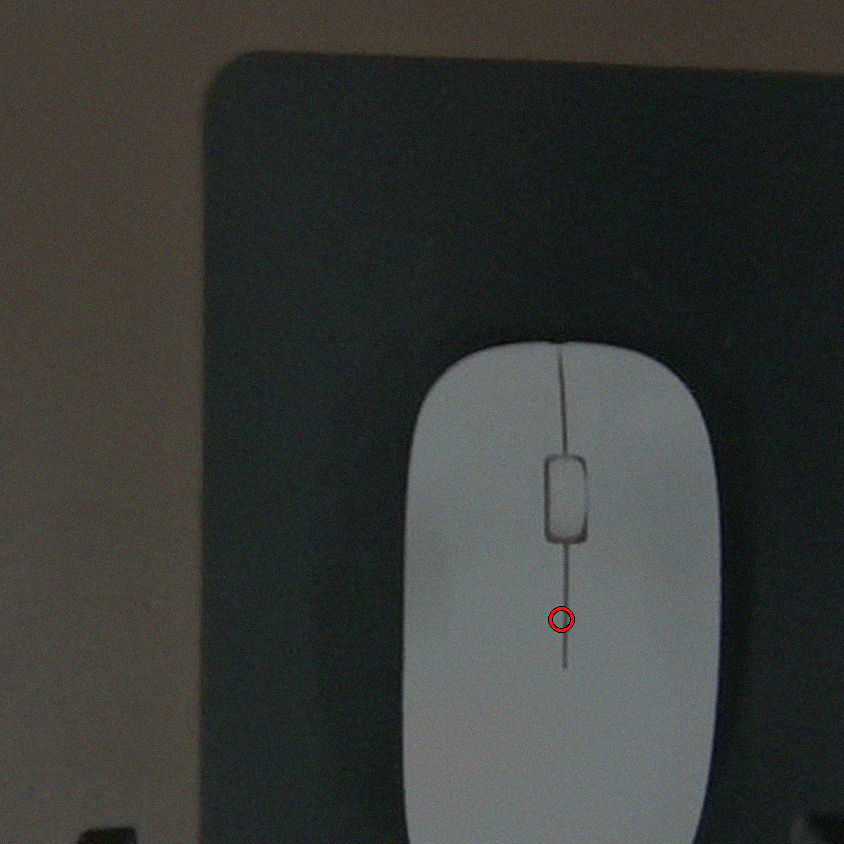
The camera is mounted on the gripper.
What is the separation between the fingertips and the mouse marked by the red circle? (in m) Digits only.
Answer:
0.049
